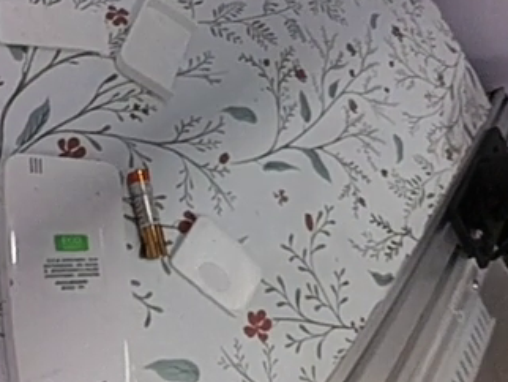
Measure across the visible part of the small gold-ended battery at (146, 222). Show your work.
Real size ~ 4.2 cm
Endpoints: (134, 171), (155, 257)
Size in pixels = sqrt((155 - 134)**2 + (257 - 171)**2) = 89 px
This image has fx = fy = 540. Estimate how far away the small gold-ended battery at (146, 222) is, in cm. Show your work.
Depth = focal length * real size / size in pixels = 540 * 4.2 / 89 = 25.5 cm
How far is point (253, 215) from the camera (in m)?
0.30
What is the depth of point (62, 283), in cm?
19.6
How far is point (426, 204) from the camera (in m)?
0.44
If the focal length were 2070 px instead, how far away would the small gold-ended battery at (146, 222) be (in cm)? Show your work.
Depth = focal length * real size / size in pixels = 2070 * 4.2 / 89 = 97.7 cm
